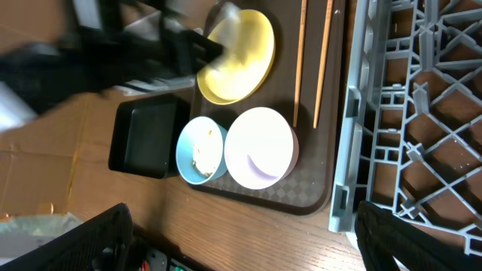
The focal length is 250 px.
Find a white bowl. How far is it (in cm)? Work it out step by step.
Position in the image: (261, 147)
Edges: (227, 169), (290, 127)
Size in the image = √((290 − 227)² + (169 − 127)²) = 76 px
Real size ≈ 11.7 cm
Depth = focal length × real size / size in the image = 250 × 11.7 / 76 = 38.5 cm
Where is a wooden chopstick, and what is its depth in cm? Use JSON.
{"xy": [328, 21], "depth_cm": 36.2}
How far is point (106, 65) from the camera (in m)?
0.290
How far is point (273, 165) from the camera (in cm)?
37.6
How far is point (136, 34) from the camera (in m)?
0.313
